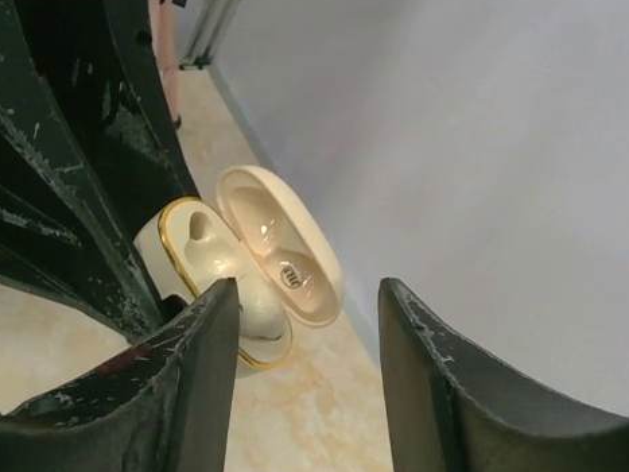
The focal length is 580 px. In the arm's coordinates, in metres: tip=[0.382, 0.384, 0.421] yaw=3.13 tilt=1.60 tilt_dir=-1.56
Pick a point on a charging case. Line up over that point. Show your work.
Charging case: at (255, 240)
Going straight down, the gripper lands at: (279, 321)
Error right in the image ≈ -0.010 m
Error up in the image ≈ 0.023 m
Image right, in the arm's axes = (cos(yaw), sin(yaw)) = (cos(3.13), sin(3.13)) = (-1.000, 0.012)
Image up, in the arm's axes = (-sin(yaw), cos(yaw)) = (-0.012, -1.000)
Move = error right * image right + error up * image up = -0.010 * (-1.000, 0.012) + 0.023 * (-0.012, -1.000) = (0.010, -0.023) m
New position = tip + move = (0.382, 0.384) + (0.010, -0.023) = (0.392, 0.361) m
Length of the move = sqrt(0.010^2 + (-0.023)^2) = 0.025 m
Lined up before moving (within 0.02 m)? 0.025 >= 0.02, so no
